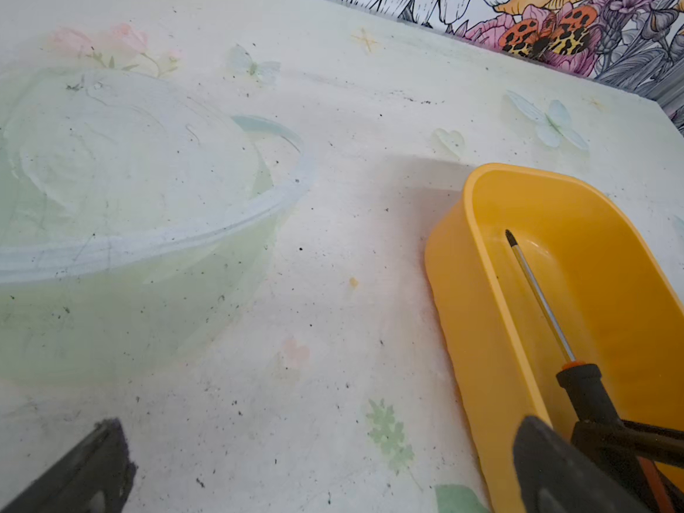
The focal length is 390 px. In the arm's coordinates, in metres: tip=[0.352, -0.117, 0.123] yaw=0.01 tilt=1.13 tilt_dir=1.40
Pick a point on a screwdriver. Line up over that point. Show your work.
Screwdriver: pixel (581, 376)
Where the gripper would land: (234, 487)
Error right in the picture: about 0.195 m
Error up in the picture: about 0.053 m
Picture right, in the arm's axes = (cos(yaw), sin(yaw)) = (cos(0.01), sin(0.01)) = (1.000, 0.010)
Picture up, in the arm's axes = (-sin(yaw), cos(yaw)) = (-0.010, 1.000)
Move = error right * picture right + error up * picture up = 0.195 * (1.000, 0.010) + 0.053 * (-0.010, 1.000) = (0.194, 0.055) m
Target = tip + move = (0.352, -0.117) + (0.194, 0.055) = (0.546, -0.062) m
Distance to move = sqrt(0.194^2 + 0.055^2) = 0.202 m
Already lined up (within 0.02 m)? 0.202 >= 0.02, so no
